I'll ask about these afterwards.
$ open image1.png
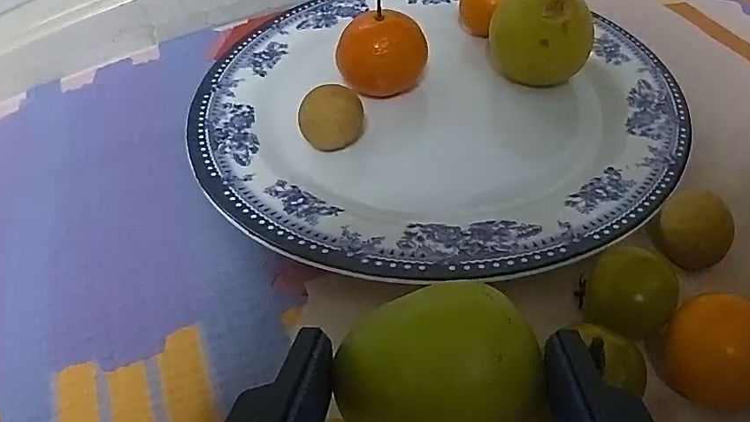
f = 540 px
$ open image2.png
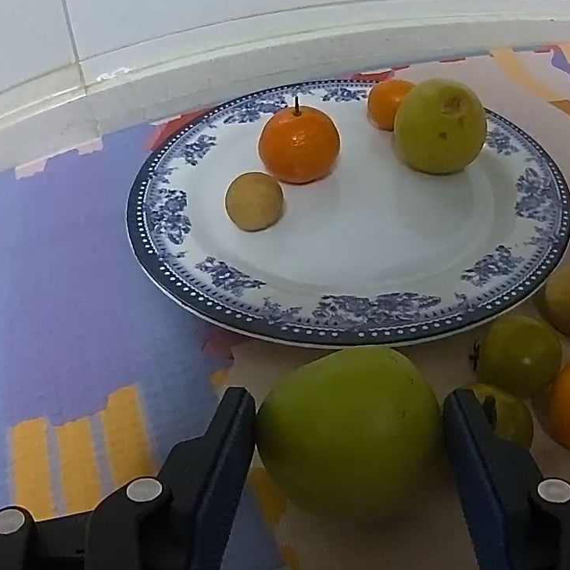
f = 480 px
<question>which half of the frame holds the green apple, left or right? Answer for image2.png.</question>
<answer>Right</answer>
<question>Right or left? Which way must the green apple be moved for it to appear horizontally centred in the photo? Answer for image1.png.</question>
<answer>Left</answer>
